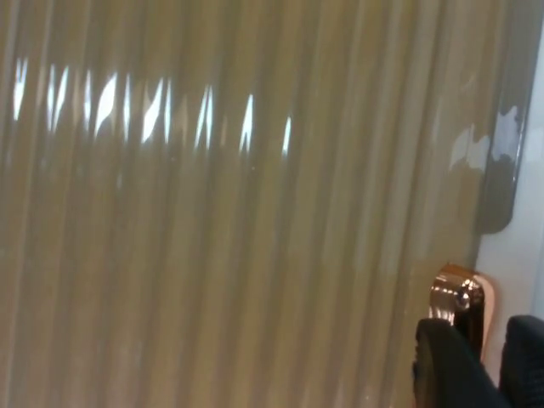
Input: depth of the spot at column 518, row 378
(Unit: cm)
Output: 9.2
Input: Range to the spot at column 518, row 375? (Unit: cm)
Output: 9.3
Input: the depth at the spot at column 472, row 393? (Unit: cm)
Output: 8.6
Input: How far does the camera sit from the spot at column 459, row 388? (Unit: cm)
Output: 8.8
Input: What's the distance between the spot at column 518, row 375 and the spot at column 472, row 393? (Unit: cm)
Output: 1.3
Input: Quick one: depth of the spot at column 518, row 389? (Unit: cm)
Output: 9.2
